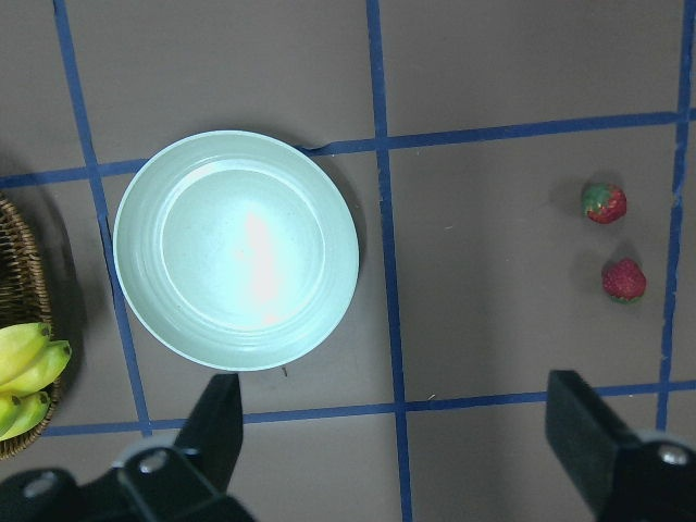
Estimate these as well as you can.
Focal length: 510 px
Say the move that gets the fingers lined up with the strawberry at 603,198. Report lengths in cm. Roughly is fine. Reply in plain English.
You'd go 18 cm right and 4 cm up.
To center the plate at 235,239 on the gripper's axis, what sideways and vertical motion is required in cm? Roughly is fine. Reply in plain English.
12 cm left and 0 cm up should do it.
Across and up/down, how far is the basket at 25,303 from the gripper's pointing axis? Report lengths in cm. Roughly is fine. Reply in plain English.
To center the basket at 25,303 on the tool axis, the gripper moves 30 cm left and 5 cm down.
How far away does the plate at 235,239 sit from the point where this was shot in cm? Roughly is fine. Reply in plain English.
Roughly 42 cm.
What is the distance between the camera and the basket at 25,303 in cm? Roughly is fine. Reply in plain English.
About 43 cm from the camera.
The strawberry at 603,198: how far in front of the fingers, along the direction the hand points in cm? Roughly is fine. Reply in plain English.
The strawberry at 603,198 is 26 cm ahead.
